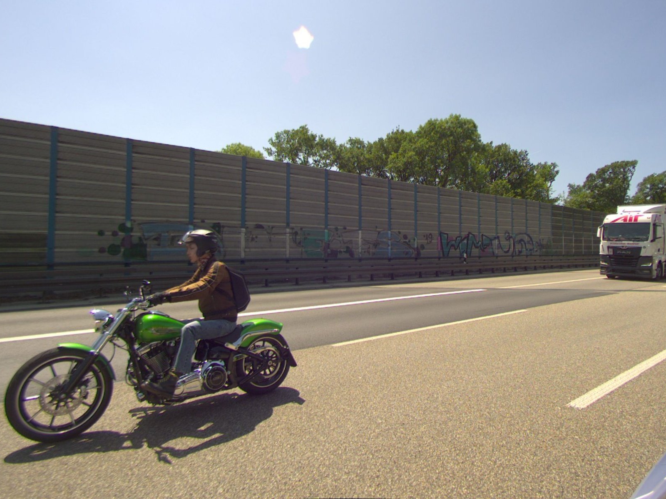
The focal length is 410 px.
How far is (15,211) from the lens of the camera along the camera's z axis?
12.0m

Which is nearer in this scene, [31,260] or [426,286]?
[31,260]

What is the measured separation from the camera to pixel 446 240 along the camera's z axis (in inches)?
935

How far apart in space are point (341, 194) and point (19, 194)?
1169 cm

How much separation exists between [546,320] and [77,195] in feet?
43.8

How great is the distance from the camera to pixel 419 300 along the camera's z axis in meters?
12.0

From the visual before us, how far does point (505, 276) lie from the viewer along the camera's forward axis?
2229 cm

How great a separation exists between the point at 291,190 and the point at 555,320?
11798 mm

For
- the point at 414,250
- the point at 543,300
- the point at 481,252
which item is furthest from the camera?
the point at 481,252

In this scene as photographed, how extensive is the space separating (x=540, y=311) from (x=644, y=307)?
3.20m

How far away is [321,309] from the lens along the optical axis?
1028 centimetres

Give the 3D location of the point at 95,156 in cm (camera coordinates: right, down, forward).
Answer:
(-740, -280, 1319)

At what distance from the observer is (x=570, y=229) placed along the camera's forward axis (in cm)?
3345

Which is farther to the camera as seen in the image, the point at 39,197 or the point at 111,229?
the point at 111,229

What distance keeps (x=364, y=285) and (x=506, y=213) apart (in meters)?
15.2

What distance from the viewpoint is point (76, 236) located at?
12853mm

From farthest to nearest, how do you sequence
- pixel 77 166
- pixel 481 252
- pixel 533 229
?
1. pixel 533 229
2. pixel 481 252
3. pixel 77 166

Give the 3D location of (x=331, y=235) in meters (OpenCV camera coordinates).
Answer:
(-0.06, -0.61, 18.79)

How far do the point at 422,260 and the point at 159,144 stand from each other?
12.8 metres

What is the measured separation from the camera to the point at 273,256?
16.9 meters

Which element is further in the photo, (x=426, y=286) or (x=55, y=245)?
(x=426, y=286)

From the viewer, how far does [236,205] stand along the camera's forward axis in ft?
52.5

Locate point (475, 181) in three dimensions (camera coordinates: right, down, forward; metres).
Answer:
(21.30, -9.63, 60.39)
